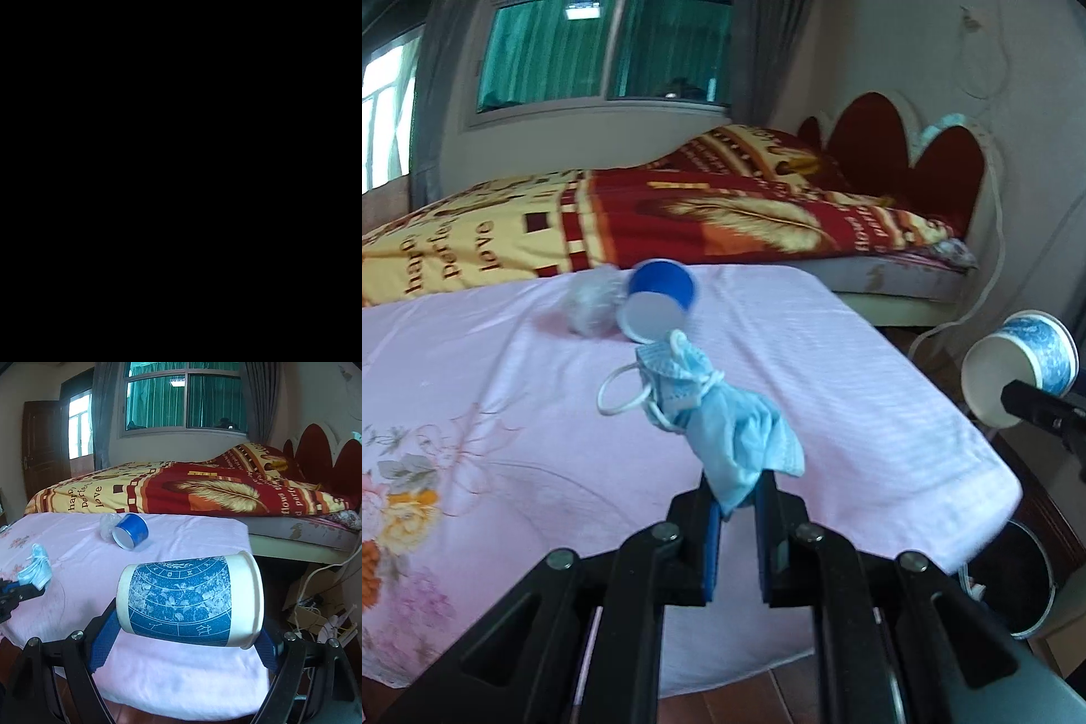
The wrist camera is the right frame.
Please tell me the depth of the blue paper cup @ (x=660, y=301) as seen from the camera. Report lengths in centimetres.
Depth: 31.1 centimetres.
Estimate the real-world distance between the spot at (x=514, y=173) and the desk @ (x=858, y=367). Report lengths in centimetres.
Around 201.2 centimetres.
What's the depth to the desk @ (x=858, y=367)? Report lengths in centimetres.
About 35.4 centimetres.
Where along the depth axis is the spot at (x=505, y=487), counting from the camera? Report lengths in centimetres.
About 19.2 centimetres from the camera.
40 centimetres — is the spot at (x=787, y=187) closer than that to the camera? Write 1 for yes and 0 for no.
0
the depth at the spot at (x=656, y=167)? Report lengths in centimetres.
Roughly 153.5 centimetres.
